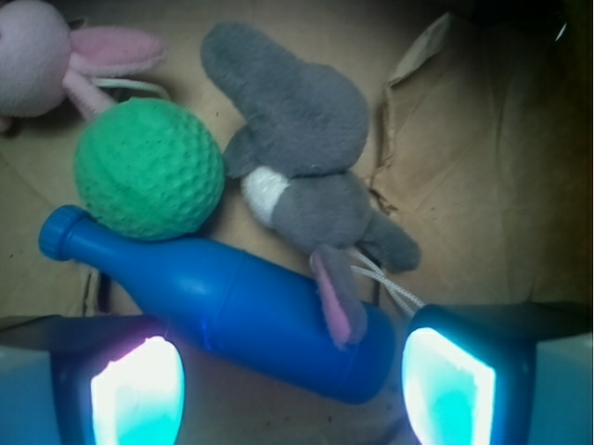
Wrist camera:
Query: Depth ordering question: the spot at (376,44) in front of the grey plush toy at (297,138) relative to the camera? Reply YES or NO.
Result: NO
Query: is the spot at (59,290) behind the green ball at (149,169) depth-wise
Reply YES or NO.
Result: YES
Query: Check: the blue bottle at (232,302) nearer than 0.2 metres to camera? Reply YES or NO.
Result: YES
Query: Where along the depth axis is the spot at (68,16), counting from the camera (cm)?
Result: 10.8 centimetres
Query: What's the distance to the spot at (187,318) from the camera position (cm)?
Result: 8.5 centimetres
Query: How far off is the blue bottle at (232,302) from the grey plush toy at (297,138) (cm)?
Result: 4.8 centimetres
